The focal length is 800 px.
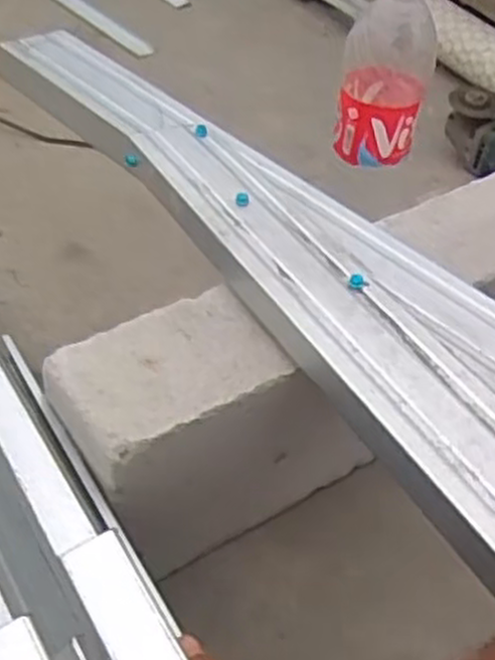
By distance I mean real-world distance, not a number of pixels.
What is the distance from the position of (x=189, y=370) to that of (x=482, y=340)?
19.1 centimetres

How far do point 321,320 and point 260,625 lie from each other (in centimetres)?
26.5

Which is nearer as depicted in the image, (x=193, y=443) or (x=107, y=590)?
(x=107, y=590)

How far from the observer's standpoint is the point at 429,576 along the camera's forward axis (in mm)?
662

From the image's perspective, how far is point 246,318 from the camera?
0.57 metres

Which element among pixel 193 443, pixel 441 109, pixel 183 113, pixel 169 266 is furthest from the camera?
pixel 441 109

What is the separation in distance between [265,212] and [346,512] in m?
0.27

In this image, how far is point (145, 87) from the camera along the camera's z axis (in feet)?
2.38

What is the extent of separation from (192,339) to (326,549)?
23.9cm

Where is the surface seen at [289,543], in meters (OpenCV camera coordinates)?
(0.035, 0.180, 0.672)

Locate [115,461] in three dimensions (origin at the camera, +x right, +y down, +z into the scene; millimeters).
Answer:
(-81, 81, 485)

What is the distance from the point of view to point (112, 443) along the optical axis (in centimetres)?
48.7

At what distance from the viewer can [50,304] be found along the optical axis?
2.838 feet

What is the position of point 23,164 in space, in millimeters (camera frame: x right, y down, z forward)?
(-287, -212, 1023)

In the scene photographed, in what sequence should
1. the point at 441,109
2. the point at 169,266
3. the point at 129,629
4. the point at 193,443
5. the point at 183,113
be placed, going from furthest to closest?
the point at 441,109 → the point at 169,266 → the point at 183,113 → the point at 193,443 → the point at 129,629

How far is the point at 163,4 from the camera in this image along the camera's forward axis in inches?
53.91

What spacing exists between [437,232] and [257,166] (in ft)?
0.51

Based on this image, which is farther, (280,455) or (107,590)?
(280,455)

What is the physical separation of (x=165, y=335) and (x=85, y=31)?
90.5 cm

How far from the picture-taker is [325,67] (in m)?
1.23

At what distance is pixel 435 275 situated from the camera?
578mm

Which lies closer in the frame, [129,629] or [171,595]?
[129,629]

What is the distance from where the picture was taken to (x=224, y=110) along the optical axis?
1209 millimetres
